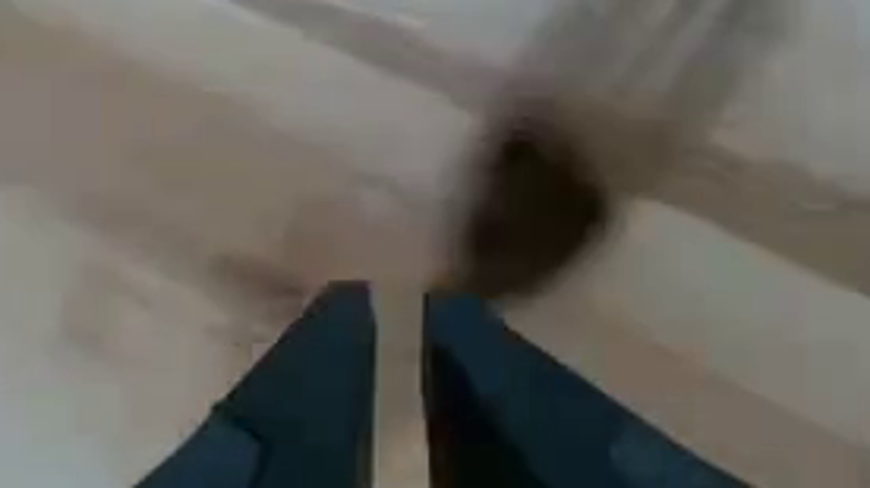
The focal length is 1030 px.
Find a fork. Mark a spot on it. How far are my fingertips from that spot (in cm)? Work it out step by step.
Where the fingertips would meet: pixel (399, 331), depth ~ 10.9 cm
Fork: pixel (635, 33), depth ~ 12.9 cm
Ahead = object depth - fingertip depth = 12.9 - 10.9 = 2.0 cm
Right of the fingertips ~ 3.2 cm
Down from the fingertips ~ -3.4 cm
Total distance = sqrt(ahead**2 + right**2 + down**2) = sqrt(2.0**2 + 3.2**2 + (-3.4)**2) = 5.1 cm
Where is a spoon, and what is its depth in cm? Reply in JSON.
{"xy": [537, 206], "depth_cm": 13.8}
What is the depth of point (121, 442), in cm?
17.0
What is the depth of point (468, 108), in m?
0.138
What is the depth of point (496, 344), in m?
0.089
